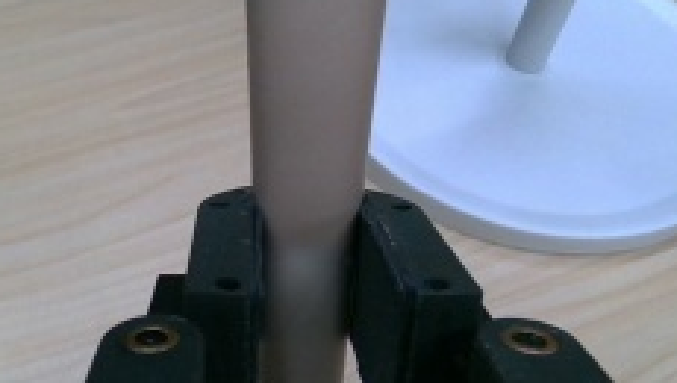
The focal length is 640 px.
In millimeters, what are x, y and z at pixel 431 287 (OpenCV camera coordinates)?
(12, 12, 84)

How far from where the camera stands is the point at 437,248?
9.1cm

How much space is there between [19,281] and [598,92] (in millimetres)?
271

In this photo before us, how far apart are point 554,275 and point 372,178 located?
0.083 metres

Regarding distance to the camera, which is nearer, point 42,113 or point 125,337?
point 125,337

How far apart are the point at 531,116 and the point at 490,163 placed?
0.037 metres

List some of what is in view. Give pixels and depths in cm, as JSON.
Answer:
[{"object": "slotted spoon", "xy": [307, 81], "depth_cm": 8.4}]

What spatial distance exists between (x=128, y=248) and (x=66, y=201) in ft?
0.117

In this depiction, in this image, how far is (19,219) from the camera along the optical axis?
0.797 feet

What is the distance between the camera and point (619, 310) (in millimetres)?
260

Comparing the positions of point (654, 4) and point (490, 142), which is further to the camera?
point (654, 4)

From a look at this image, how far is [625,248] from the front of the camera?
0.902 ft

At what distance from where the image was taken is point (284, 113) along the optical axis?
3.41 inches

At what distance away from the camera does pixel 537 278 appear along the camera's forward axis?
263 mm

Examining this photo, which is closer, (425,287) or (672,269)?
(425,287)

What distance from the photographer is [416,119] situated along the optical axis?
0.965 ft

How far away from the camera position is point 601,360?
0.802 ft

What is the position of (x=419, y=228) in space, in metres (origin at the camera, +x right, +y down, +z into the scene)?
(0.012, 0.006, 0.097)
